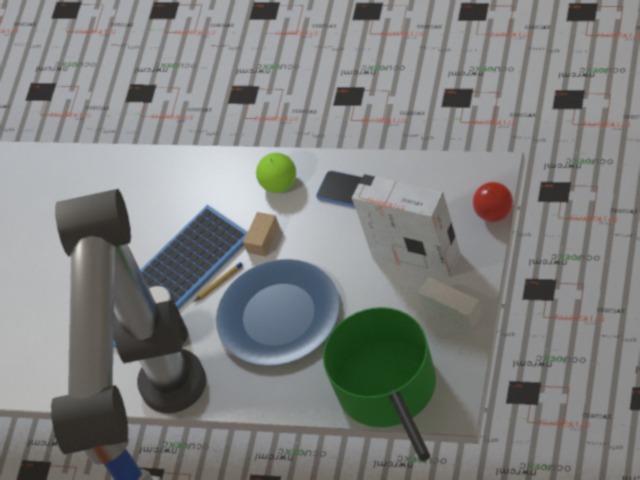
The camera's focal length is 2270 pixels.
Find the depth of the box seen at (261, 234). Give it in centimeters. Format: JSON

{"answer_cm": 456}

The plate seen at (277, 312) is how far from the box seen at (261, 234) (centimeters)? Format: JSON

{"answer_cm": 17}

does the plate seen at (277, 312) sit further than 1000 cm away from the lens
Format: JSON

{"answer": false}

depth of pixel (491, 96)
Give it in centimeters. Format: JSON

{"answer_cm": 555}

From the camera, how far is pixel (382, 139) (centimeters)? Format: JSON

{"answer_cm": 554}

